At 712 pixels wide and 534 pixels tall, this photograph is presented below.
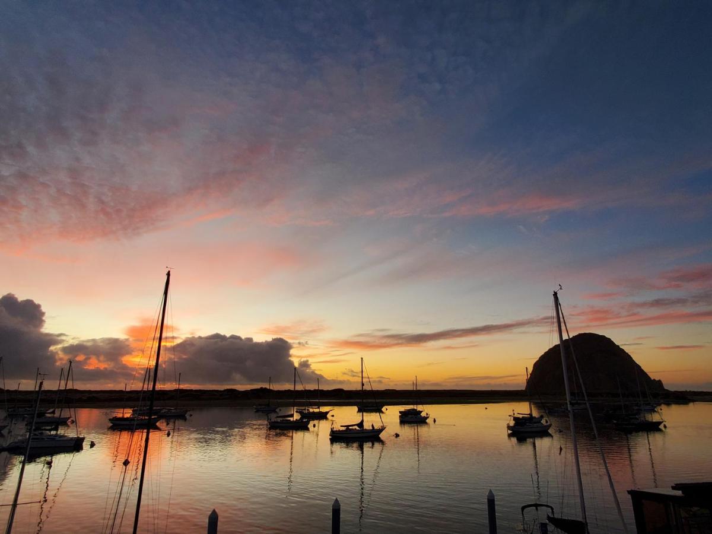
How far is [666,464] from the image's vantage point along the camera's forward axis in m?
60.8

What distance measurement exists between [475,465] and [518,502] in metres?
19.9

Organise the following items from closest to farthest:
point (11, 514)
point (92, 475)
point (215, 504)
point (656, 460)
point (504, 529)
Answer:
point (11, 514)
point (504, 529)
point (215, 504)
point (92, 475)
point (656, 460)

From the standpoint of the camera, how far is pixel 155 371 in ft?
90.2

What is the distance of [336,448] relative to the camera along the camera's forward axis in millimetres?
78625

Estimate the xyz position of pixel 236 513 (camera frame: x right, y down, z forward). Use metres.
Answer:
(-10.00, 20.62, 36.81)

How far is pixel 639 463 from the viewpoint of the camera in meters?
61.8

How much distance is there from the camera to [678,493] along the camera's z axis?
2006cm

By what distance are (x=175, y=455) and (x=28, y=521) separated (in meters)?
34.1

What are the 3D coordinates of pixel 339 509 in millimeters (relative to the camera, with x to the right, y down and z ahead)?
(-923, 13227, 24016)

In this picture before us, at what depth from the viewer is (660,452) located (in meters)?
71.7

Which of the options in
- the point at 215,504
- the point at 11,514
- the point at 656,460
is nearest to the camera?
the point at 11,514

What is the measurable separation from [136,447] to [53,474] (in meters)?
25.9

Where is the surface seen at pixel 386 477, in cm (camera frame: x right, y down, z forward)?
(364, 2503, 5238)

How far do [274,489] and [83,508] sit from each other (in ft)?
56.4

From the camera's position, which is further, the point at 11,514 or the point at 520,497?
the point at 520,497

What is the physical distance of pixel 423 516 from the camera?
35.6m

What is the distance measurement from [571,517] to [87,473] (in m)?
54.5

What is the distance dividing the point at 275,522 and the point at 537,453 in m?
53.5

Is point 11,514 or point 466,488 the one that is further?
point 466,488

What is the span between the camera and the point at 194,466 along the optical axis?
195ft

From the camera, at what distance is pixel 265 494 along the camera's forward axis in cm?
4359

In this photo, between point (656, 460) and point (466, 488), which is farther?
point (656, 460)
